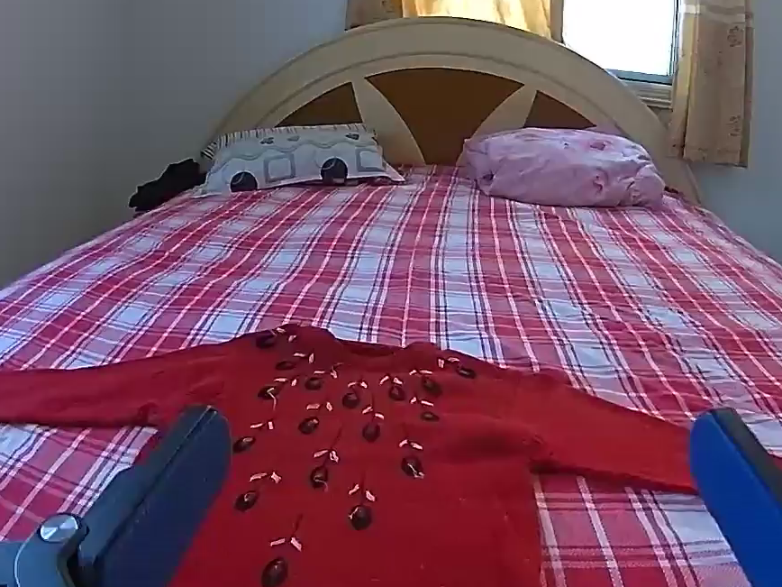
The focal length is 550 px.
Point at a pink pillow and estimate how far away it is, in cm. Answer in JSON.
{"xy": [554, 168], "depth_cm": 154.3}
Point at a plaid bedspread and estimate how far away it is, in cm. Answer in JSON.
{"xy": [655, 310], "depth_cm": 84.3}
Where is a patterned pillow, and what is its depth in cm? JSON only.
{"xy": [254, 160], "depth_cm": 151.4}
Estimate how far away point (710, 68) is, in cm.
179.2
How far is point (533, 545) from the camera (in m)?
0.36
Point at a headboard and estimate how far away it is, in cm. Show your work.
Pixel: (440, 82)
Opposite edges: (458, 156), (474, 20)
Span in the image = sqrt((474 - 458)**2 + (156 - 20)**2) = 137 px
Real span ~ 49.6 cm
Distance = focal length * real span / span in the image = 550 * 49.6 / 137 = 199.1 cm
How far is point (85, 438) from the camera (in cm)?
41.4
